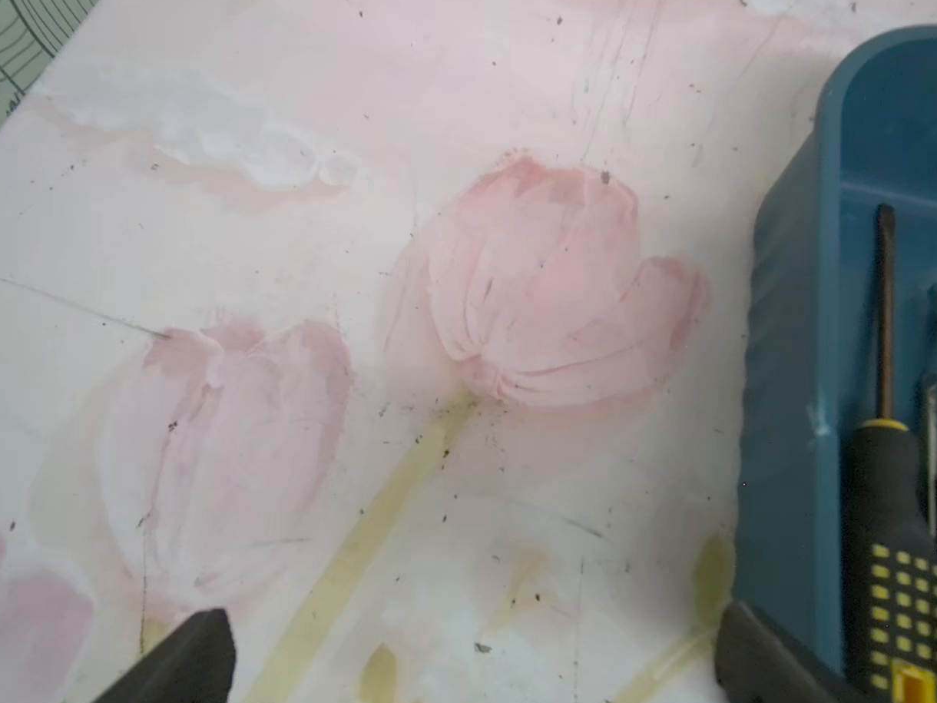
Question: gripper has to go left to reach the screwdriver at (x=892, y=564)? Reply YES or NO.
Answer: NO

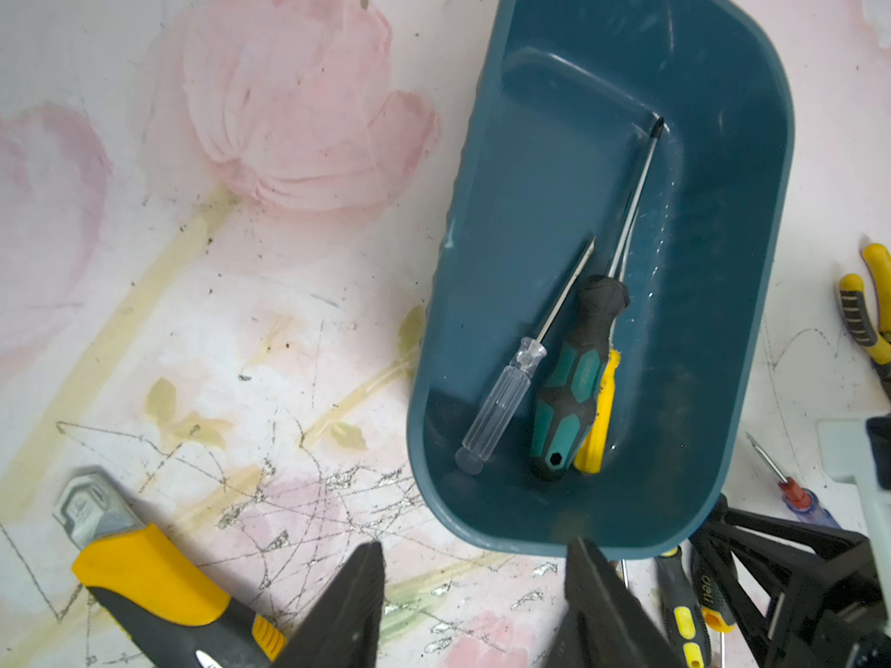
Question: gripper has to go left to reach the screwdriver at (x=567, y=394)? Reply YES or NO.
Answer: NO

